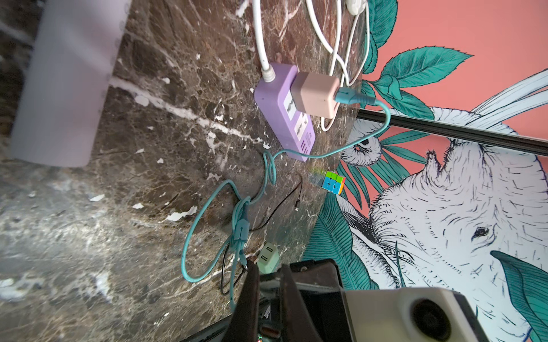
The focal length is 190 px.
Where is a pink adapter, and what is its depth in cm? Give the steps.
Pixel: (316, 94)
Edges: (290, 90), (334, 97)
Span in pixels = sqrt((334 - 290)^2 + (97 - 90)^2) = 45 px
True span: about 4.7 cm
Depth = focal length * true span / span in pixels = 190 * 4.7 / 45 = 19.8 cm
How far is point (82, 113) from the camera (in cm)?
8.5
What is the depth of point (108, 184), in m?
0.119
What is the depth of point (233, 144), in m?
0.206
